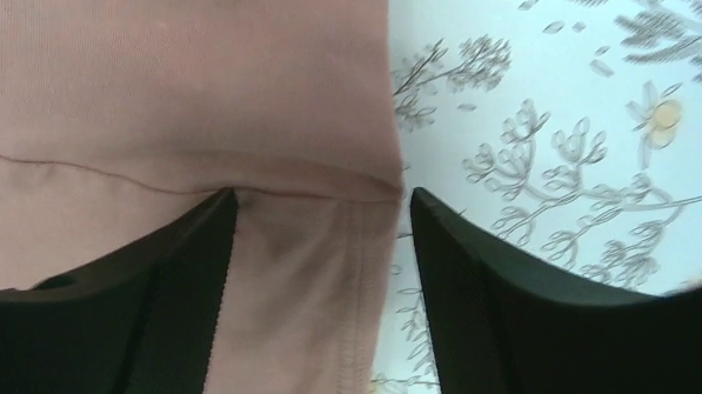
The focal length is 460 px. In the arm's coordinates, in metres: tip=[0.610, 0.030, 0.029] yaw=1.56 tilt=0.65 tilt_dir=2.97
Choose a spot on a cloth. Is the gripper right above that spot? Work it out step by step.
Cloth: pixel (167, 15)
Spot straight below the gripper: (320, 193)
Offset right in the image ≈ -0.045 m
Offset up in the image ≈ 0.057 m
Image right, in the arm's axes = (cos(yaw), sin(yaw)) = (cos(1.56), sin(1.56)) = (0.011, 1.000)
Image up, in the arm's axes = (-sin(yaw), cos(yaw)) = (-1.000, 0.011)
Move = offset right × image right + offset up × image up = -0.045 × (0.011, 1.000) + 0.057 × (-1.000, 0.011) = (-0.057, -0.044) m
Goal = tip + move = (0.610, 0.030) + (-0.057, -0.044) = (0.553, -0.014) m
Length of the move = √((-0.057)² + (-0.044)²) = 0.072 m
Lined up (within 0.02 m)? 0.072 ≥ 0.02, so no
